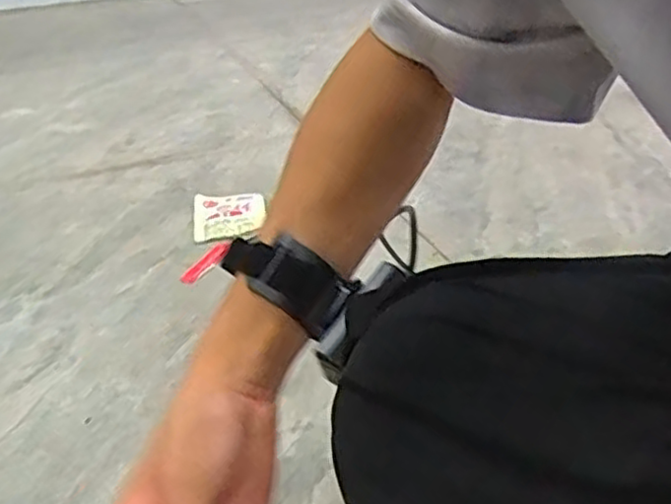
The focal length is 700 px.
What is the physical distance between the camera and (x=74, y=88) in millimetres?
1474

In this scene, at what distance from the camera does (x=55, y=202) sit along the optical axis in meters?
0.97

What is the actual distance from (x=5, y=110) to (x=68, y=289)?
0.77m

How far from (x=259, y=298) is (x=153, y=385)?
0.846 feet

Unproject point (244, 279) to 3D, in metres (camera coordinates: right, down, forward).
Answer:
(-0.049, 0.015, 0.386)

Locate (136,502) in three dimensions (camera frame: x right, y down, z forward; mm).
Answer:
(-92, 117, 336)

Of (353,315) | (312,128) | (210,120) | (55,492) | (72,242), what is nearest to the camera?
(353,315)

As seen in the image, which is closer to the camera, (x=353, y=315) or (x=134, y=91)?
(x=353, y=315)

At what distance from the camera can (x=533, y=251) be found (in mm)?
737

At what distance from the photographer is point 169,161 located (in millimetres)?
1049

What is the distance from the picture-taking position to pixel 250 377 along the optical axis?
1.203 ft

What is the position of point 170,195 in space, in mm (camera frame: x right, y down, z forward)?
(-219, -76, 947)

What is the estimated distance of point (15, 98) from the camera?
143.1 centimetres

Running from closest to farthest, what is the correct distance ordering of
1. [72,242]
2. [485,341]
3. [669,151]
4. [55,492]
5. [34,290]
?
1. [485,341]
2. [55,492]
3. [34,290]
4. [72,242]
5. [669,151]

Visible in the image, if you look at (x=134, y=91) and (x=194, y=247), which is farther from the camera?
(x=134, y=91)

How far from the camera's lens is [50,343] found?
2.198ft

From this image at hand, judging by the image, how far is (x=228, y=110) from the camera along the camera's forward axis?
121.1 cm

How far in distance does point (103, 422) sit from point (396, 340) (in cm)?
34.8

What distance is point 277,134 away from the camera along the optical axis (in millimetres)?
1106

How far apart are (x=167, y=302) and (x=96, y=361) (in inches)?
4.04

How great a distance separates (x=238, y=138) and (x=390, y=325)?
83.2 centimetres

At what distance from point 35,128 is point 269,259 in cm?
102.4

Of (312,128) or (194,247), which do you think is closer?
(312,128)
